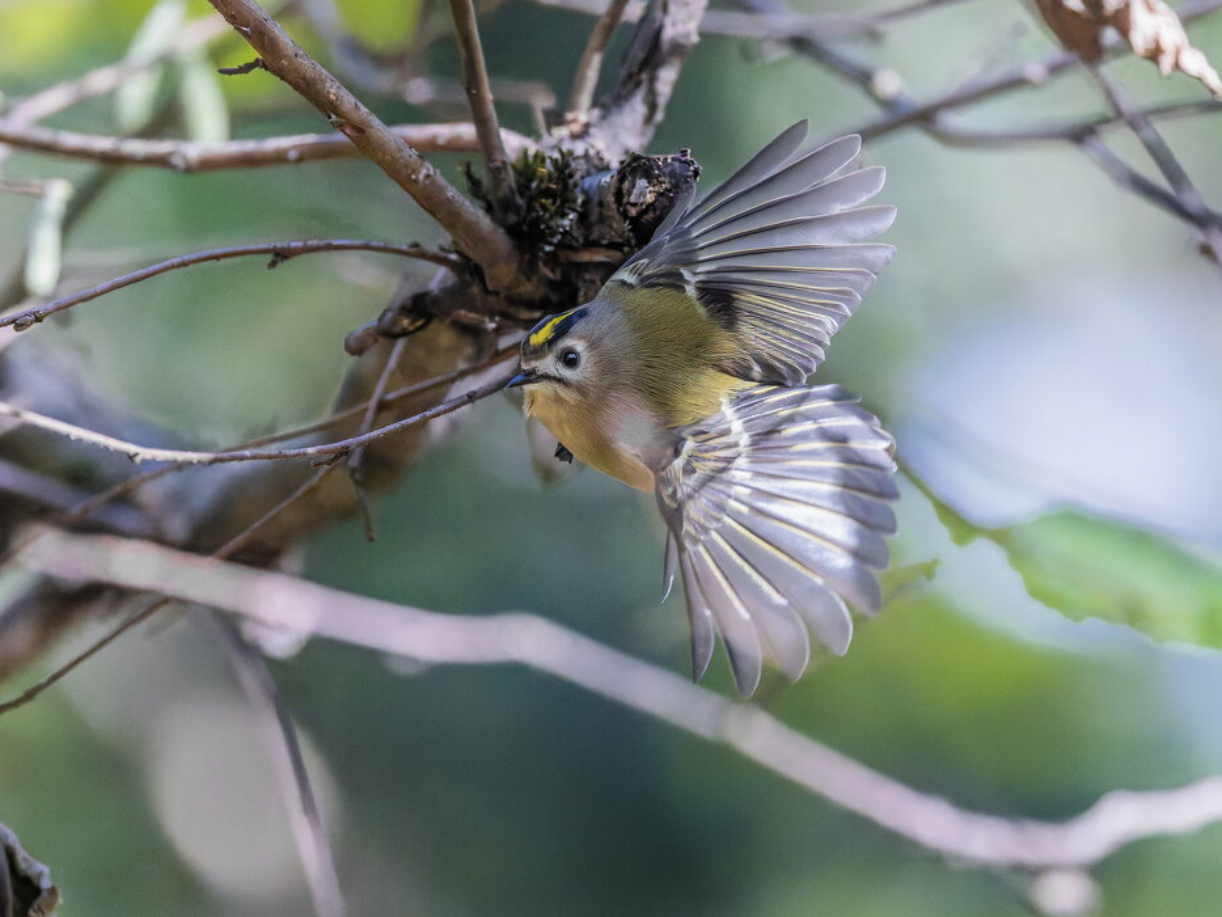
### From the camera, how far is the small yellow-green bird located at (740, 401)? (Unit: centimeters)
Approximately 42.1 cm.

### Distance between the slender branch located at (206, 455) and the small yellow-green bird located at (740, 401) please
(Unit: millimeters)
Estimated: 124 mm.

